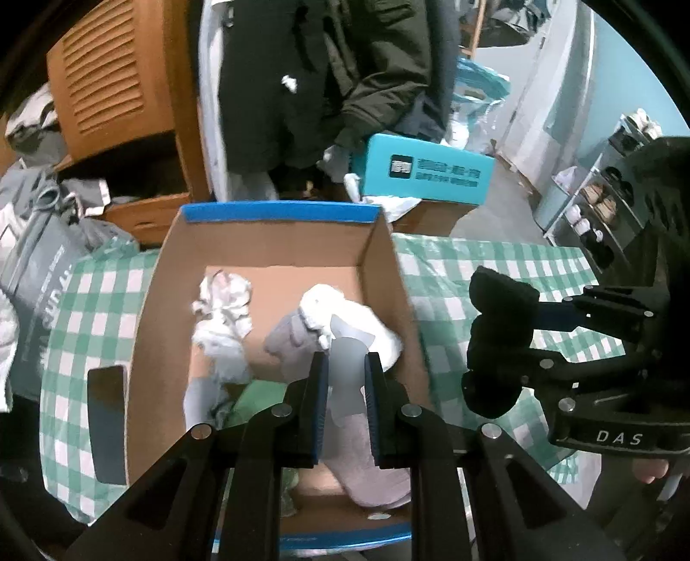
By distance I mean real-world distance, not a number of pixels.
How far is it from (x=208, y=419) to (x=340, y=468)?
127 mm

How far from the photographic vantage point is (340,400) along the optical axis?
0.406 feet

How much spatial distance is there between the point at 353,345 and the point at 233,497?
0.100 m

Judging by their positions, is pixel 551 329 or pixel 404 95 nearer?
pixel 551 329

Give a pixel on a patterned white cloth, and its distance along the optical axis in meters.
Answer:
(224, 302), 0.270 meters

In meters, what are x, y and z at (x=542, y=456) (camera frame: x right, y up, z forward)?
(0.270, -0.225, 0.228)

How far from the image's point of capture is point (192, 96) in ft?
1.489

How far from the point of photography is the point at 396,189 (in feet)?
1.727

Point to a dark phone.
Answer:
[105,419]

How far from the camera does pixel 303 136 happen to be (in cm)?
47.5

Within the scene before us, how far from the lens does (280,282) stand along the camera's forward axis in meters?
0.331

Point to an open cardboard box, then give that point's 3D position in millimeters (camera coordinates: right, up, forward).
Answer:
(276, 246), at (-81, 54, 309)

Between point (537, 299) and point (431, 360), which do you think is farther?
point (431, 360)

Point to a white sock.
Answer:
(345, 319)

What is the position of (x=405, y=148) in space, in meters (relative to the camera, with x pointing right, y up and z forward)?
(0.125, 0.289, 0.471)

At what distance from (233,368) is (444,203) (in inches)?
23.02

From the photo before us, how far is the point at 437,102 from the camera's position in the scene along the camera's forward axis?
0.428m

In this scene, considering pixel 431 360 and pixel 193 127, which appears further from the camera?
pixel 193 127

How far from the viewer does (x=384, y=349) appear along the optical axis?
20.7 centimetres

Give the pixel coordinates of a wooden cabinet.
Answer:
(112, 86)

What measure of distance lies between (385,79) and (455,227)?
753 millimetres

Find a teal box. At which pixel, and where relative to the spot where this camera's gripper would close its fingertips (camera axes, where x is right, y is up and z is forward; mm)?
(422, 171), offset (171, 293, 380)

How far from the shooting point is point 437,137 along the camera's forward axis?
48.7cm
